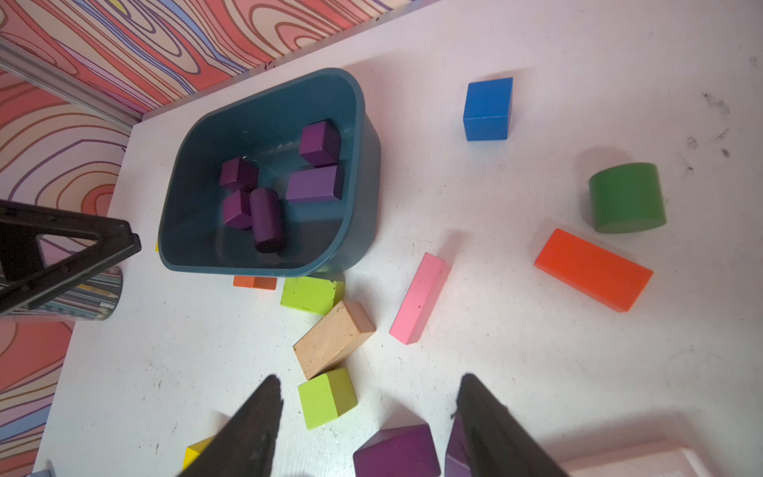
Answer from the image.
Would someone who claims the teal storage bin near (255, 128) lies right of the image centre be mistaken?
A) yes
B) no
A

Would lifting the teal storage bin near (255, 128) straight up in the picture leave it on the right side of the image?
A) yes
B) no
B

